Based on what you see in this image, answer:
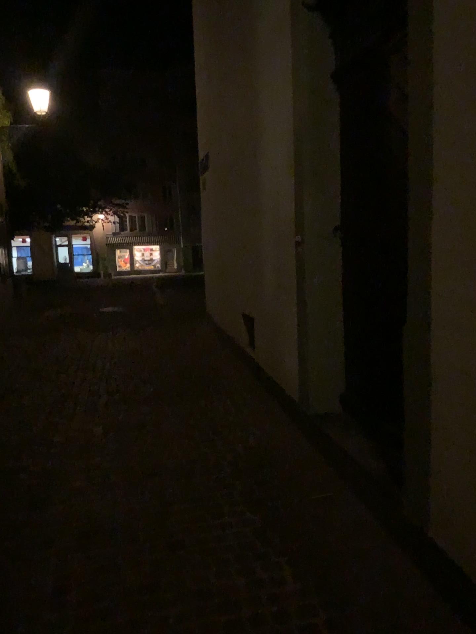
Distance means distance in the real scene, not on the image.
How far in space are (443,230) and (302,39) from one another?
7.56 feet

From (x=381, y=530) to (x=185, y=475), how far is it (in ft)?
4.02

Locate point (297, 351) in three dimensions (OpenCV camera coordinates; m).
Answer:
(0.45, 0.31, 3.90)

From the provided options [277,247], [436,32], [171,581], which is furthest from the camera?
[277,247]

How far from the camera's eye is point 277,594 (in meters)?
2.18

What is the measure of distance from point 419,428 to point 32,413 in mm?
3407

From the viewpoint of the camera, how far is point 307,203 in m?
3.66

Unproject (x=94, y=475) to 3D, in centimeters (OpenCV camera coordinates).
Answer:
(-89, 103, 330)

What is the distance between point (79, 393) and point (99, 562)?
8.79 feet

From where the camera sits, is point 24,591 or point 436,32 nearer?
point 436,32

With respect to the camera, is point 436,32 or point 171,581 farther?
point 171,581

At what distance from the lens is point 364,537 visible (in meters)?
2.51

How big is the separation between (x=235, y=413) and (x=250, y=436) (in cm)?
49

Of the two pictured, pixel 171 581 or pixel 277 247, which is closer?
pixel 171 581

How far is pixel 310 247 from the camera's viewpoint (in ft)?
12.0

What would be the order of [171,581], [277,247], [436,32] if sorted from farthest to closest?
[277,247] > [171,581] > [436,32]

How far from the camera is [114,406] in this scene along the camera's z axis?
4562mm

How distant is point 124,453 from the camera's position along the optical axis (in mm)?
3605

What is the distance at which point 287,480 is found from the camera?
3121mm

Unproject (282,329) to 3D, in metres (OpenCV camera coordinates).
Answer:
(0.37, 0.16, 4.28)

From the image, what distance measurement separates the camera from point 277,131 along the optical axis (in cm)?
402

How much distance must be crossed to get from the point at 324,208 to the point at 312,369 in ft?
3.70

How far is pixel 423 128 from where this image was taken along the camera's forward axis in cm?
207
